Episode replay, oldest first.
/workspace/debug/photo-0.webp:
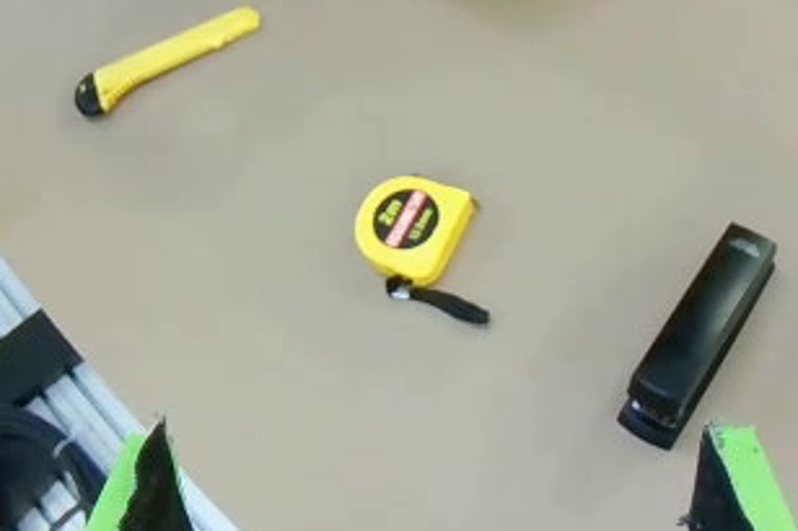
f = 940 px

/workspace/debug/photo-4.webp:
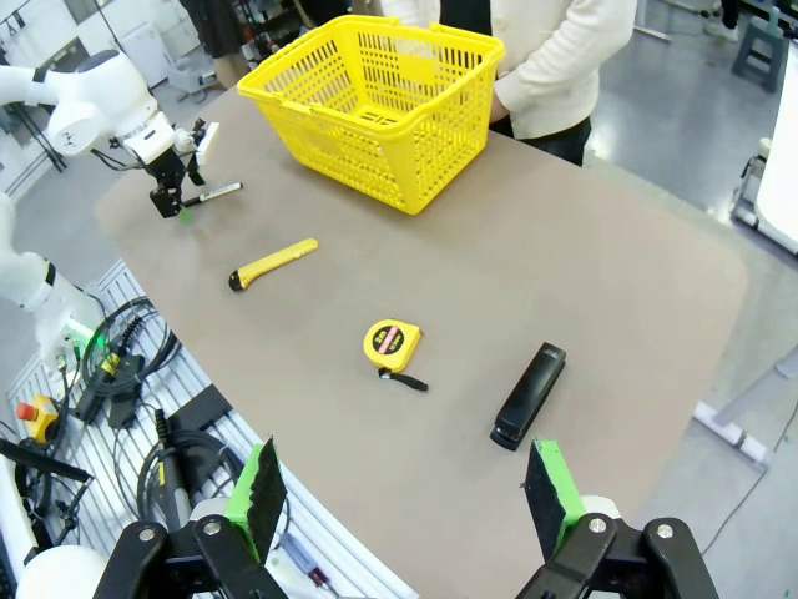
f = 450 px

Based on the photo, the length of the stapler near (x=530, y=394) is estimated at 119 mm.
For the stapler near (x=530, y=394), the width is 35 mm.
